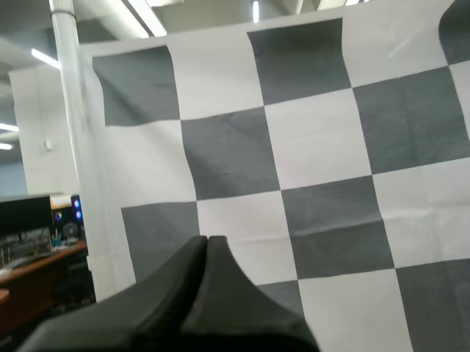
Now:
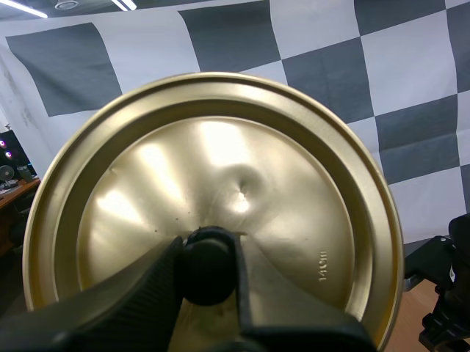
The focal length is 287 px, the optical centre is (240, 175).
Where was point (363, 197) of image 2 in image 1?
out of view
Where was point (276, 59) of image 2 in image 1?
[346, 87]
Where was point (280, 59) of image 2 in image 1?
[350, 87]
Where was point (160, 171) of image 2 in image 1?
out of view
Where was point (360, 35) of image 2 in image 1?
[449, 64]
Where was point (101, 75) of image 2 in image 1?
[164, 93]
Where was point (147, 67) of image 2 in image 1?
[209, 89]
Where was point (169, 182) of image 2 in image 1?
out of view
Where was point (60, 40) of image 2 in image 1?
[136, 61]
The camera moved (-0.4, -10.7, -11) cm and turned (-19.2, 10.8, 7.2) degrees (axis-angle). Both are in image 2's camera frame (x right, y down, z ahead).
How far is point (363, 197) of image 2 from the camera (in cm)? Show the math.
In image 1: out of view, so can't triangulate
Estimated depth ≈ 14.1 cm
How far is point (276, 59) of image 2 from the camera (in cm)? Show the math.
In image 1: (346, 87)
Lens distortion: small
With the camera's turn undone = (346, 87) rotated by (19.2, -10.8, -7.2) degrees = (282, -39)
Parallax in y = -39 - 59 = -98 px
Pixels from centre = -39 - 175 = -214 px
Depth = (focal length × move down - pixels from centre × move ahead) / parallax = (287 × (-10.7) - (-214) × (-11)) / (-98) = (-3070.9 - 2354) / (-98) = -5424.9 / (-98) = 55.4 cm
